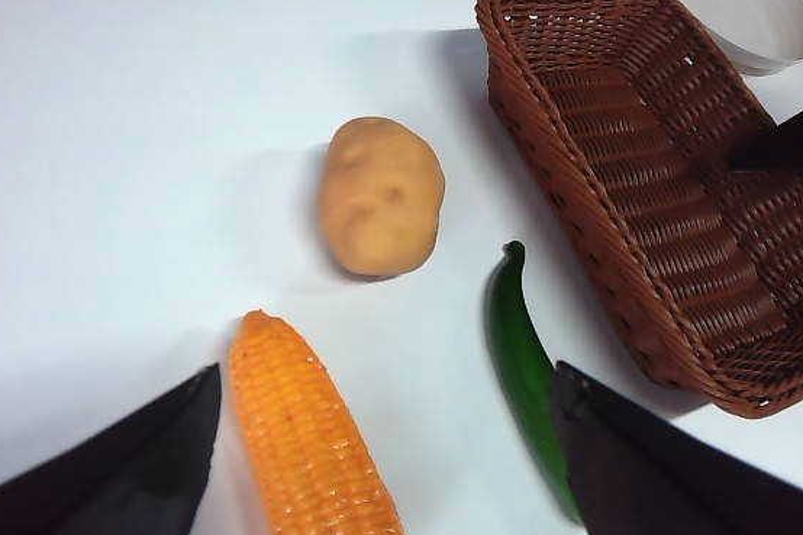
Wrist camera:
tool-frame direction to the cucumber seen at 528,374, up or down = down
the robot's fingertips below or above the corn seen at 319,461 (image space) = above
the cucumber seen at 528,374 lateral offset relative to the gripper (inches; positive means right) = 2.8
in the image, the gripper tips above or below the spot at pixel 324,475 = above
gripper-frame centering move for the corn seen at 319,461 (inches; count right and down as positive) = [-1.0, 3.3]
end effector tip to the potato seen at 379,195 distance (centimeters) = 18.3
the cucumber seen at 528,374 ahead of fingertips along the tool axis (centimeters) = 17.3
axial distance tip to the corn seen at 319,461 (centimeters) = 8.4
